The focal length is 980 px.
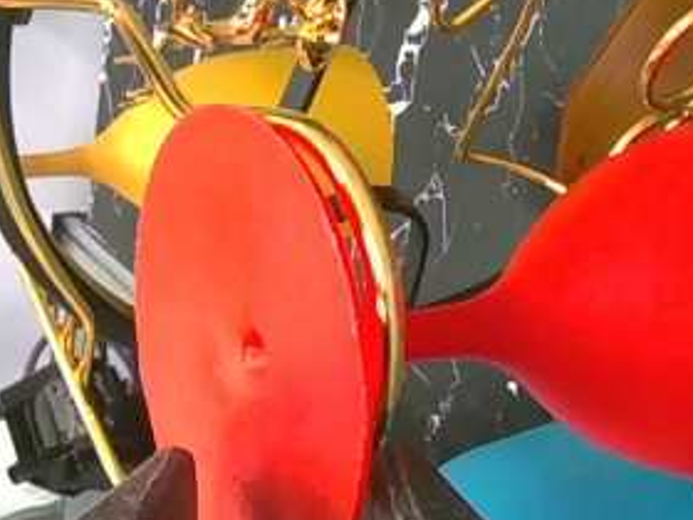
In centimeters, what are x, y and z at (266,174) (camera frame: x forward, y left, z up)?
(12.9, 1.1, 1.1)

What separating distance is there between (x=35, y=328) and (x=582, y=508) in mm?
773

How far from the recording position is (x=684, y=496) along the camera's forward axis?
294 mm

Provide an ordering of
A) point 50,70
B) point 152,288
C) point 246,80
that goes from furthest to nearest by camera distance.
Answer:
point 50,70, point 246,80, point 152,288

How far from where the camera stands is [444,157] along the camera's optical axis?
19.95 inches

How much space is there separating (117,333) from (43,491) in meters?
0.379

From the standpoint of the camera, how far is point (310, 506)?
0.127 m

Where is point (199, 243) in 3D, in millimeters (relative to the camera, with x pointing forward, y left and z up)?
(151, 23, 2)

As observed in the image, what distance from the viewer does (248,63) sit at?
0.389 m

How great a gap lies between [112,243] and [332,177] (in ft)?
2.467

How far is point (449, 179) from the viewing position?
504 millimetres

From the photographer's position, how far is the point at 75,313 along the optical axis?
264mm

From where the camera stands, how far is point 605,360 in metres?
0.174

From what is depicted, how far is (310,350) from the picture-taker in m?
0.124

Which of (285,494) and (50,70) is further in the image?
(50,70)

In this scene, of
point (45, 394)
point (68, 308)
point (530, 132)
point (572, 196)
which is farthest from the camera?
point (45, 394)

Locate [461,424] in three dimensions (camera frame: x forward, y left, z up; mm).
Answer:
(503, -60, -86)

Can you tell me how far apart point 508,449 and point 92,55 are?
673mm

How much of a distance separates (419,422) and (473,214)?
12.0 cm

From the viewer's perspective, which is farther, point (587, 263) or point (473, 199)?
point (473, 199)

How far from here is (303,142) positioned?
12.5cm

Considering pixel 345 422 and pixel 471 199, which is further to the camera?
pixel 471 199

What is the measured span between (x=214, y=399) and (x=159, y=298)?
2.4 centimetres
